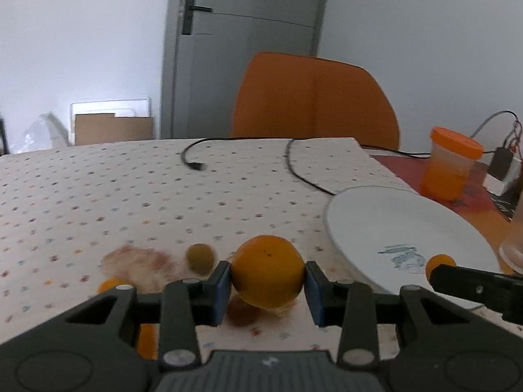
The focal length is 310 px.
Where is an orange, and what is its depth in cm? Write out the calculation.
Position in the image: (267, 271)
Opposite edges: (237, 292), (298, 253)
Size in the image = sqrt((298 - 237)^2 + (292 - 253)^2) = 72 px
Actual size ≈ 3.4 cm
Depth = focal length * actual size / size in the image = 310 * 3.4 / 72 = 14.6 cm
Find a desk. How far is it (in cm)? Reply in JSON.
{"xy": [67, 201], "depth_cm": 31.0}
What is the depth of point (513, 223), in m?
0.321
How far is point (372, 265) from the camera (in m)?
0.288
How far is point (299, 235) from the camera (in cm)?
32.2
